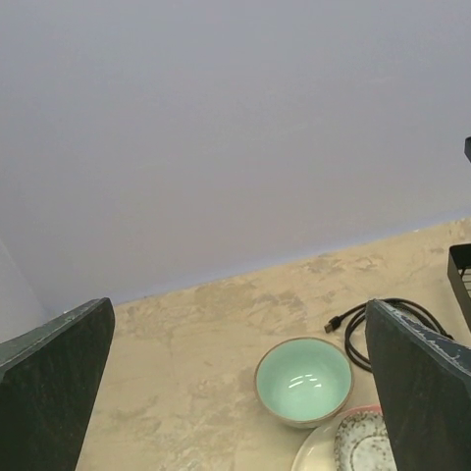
- finger-to-grey speckled oval dish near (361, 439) gap: 0.409 m
- fingertip plane to the bowl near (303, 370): 0.156 m
- the bowl left-right offset relative to the gripper: 0.065 m to the right
